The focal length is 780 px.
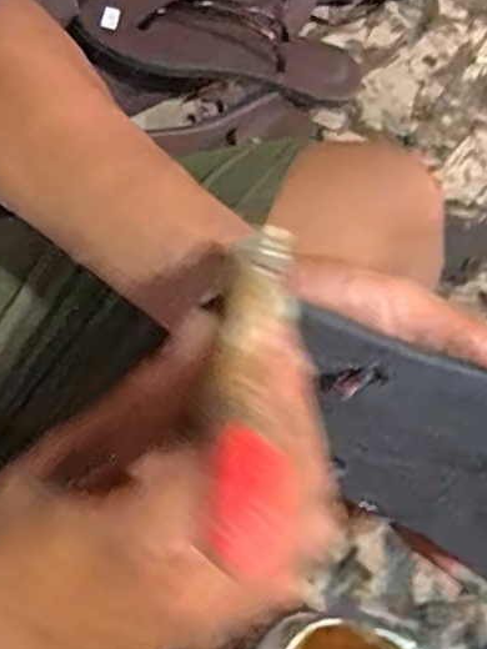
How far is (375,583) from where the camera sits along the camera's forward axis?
0.586m

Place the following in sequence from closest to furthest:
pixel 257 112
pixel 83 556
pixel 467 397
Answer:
pixel 83 556
pixel 467 397
pixel 257 112

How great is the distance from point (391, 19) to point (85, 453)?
0.679 m

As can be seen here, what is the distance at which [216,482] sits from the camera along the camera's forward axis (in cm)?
23.2

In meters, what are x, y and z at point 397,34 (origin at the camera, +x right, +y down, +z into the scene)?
(0.159, -0.299, 0.782)

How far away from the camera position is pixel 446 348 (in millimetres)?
302

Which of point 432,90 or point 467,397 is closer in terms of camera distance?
point 467,397

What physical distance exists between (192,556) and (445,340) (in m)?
0.132

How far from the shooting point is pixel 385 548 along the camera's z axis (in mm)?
589

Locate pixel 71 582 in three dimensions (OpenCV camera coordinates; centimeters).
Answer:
(-5.0, 7.3, 23.2)

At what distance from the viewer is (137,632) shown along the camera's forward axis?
0.233 metres

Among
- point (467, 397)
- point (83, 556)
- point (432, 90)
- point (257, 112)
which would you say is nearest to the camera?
point (83, 556)

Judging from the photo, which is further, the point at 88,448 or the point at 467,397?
the point at 467,397

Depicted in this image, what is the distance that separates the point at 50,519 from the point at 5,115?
210 millimetres

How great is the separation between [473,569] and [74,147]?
0.249 m

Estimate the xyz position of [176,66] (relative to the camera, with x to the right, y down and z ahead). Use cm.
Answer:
(-5.6, -21.8, 63.8)

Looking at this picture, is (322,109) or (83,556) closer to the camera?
(83,556)

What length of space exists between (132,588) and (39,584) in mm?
29

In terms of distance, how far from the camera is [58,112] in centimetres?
35.8

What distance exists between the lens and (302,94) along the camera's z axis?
0.651 meters

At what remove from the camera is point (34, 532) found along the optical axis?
23.6cm

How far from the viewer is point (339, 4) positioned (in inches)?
31.04

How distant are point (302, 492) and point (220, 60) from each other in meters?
0.474
